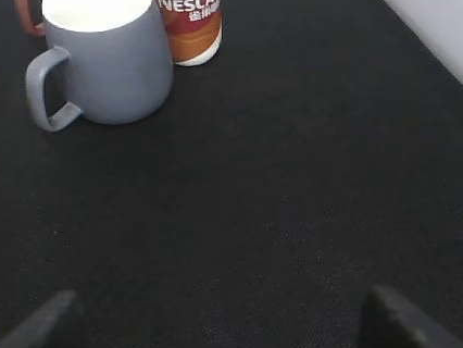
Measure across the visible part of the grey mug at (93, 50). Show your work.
True size: about 8.4 cm
Edge pixels: (37, 57), (168, 43)
Apparent size = sqrt((168 - 37)^2 + (57 - 43)^2) = 132 px
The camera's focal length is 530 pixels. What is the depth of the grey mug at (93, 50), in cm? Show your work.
Depth = focal length * true size / apparent size = 530 * 8.4 / 132 = 33.7 cm
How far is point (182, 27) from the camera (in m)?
0.375
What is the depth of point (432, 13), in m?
0.407
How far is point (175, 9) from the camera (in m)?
0.365
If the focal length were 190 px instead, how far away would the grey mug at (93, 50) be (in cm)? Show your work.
Depth = focal length * true size / apparent size = 190 * 8.4 / 132 = 12.1 cm
